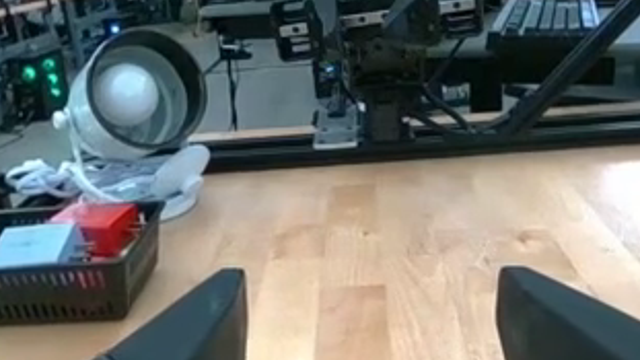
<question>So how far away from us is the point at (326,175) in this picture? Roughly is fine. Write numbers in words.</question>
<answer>Seven hundred twenty-eight millimetres.</answer>
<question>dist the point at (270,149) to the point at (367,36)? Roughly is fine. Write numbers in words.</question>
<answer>Two hundred thirty-nine millimetres.</answer>
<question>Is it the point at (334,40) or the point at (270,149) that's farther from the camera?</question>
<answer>The point at (270,149).</answer>
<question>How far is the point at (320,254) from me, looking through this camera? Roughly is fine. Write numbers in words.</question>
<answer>Five hundred fifty millimetres.</answer>
